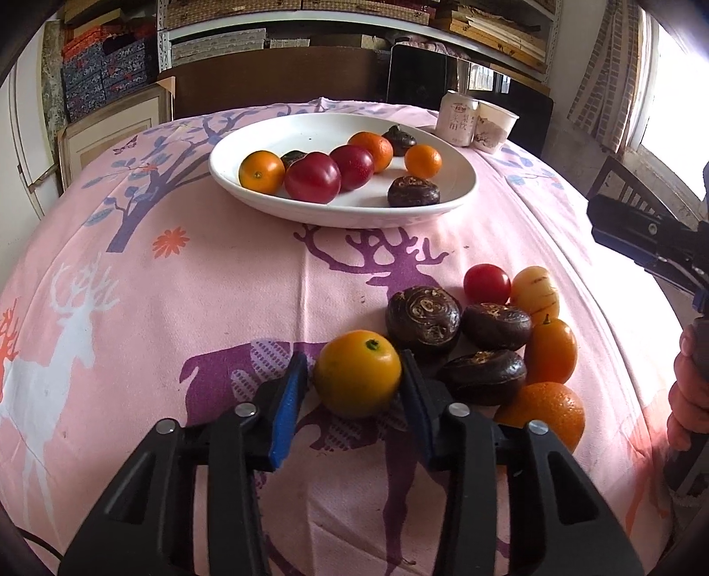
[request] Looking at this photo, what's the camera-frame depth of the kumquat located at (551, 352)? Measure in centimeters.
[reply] Estimated at 11.2 centimeters.
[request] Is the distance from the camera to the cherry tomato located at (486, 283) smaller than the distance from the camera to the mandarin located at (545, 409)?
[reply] no
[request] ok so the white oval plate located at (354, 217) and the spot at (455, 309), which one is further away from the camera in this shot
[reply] That's the white oval plate located at (354, 217).
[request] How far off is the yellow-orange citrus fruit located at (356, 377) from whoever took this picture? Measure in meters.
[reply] Roughly 0.099 meters.
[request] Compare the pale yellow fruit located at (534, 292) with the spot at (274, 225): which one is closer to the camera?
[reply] the pale yellow fruit located at (534, 292)
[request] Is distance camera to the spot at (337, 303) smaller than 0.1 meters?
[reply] no
